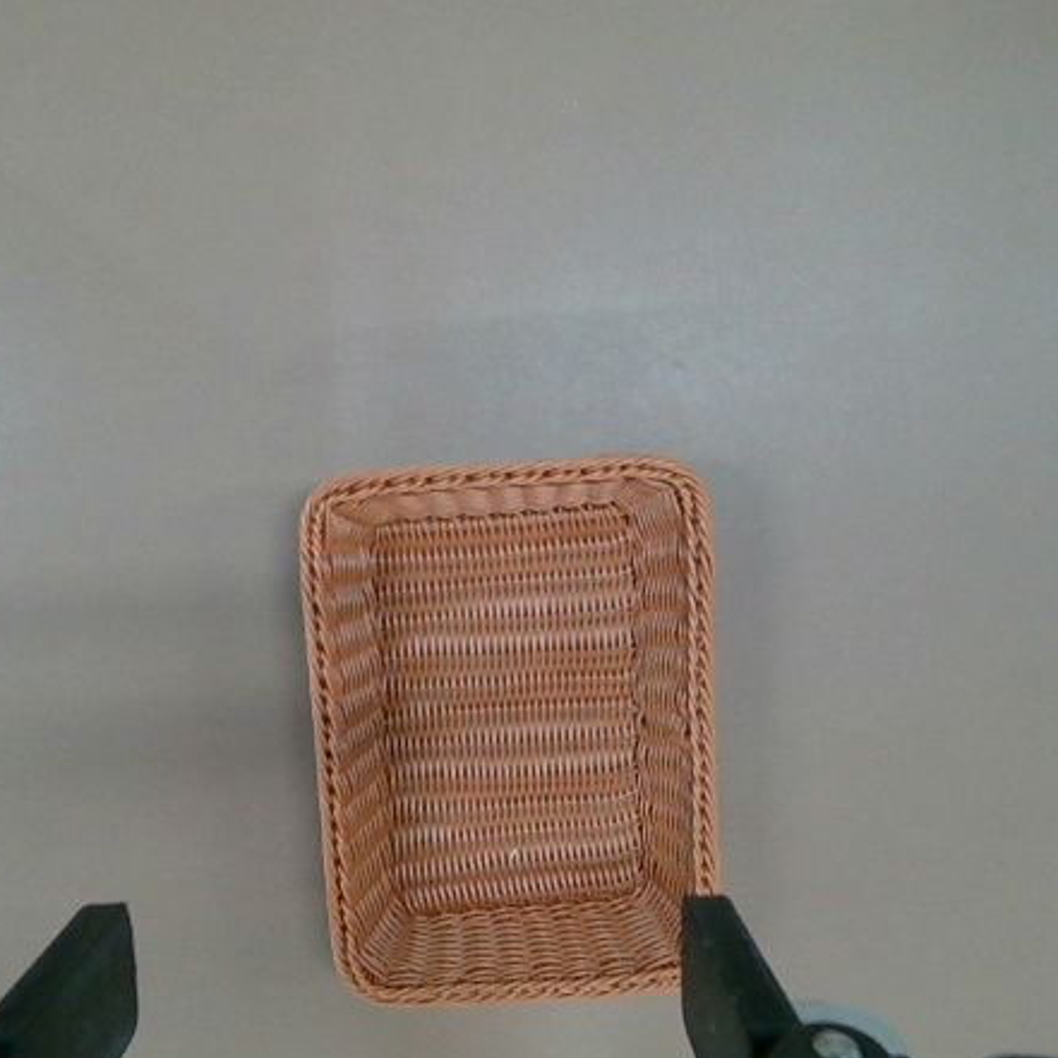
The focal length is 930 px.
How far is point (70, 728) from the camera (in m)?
0.62
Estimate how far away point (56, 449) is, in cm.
60.1
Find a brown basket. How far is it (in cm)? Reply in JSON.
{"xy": [509, 615], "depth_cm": 60.9}
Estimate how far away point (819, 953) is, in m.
0.64
